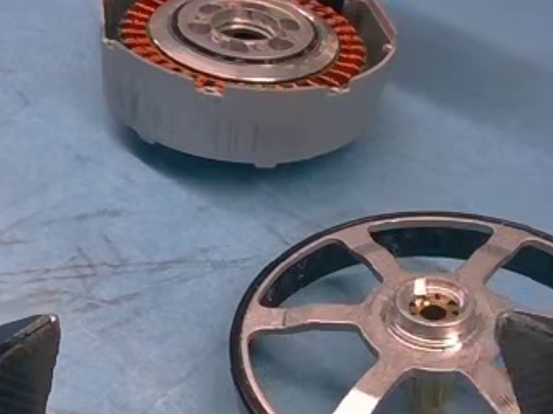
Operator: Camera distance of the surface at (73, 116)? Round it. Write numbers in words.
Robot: twenty-one centimetres
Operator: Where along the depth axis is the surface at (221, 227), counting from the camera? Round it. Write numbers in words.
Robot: eighteen centimetres
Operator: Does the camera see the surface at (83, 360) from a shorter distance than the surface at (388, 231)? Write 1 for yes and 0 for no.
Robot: 1
